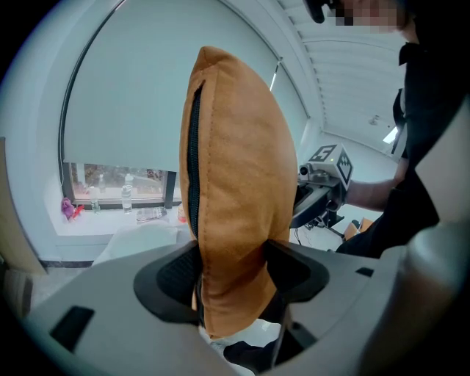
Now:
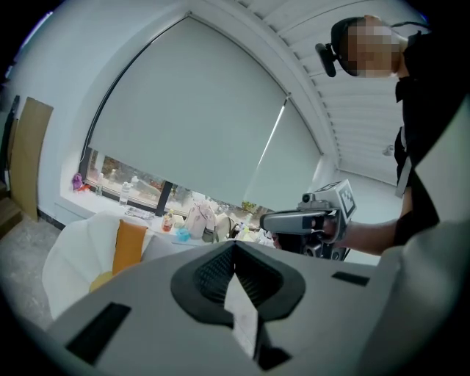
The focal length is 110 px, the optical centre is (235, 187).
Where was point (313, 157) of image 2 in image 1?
[301, 121]
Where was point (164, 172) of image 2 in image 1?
[165, 163]
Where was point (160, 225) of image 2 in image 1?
[176, 217]
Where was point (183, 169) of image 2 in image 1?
hidden
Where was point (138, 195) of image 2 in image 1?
[137, 193]
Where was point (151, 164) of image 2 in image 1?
[148, 158]
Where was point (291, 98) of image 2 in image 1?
[282, 63]
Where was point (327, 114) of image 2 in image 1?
[316, 79]
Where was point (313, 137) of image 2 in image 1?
[302, 102]
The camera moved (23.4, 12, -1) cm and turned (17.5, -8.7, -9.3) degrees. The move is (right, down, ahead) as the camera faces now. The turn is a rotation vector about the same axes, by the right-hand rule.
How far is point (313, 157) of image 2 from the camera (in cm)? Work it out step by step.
In image 1: (301, 121)
Lens distortion: too large to triangulate
Depth by eye ~ 207.1 cm
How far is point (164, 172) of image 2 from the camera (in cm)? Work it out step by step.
In image 1: (165, 163)
Lens distortion: too large to triangulate
Depth by eye ~ 90.6 cm
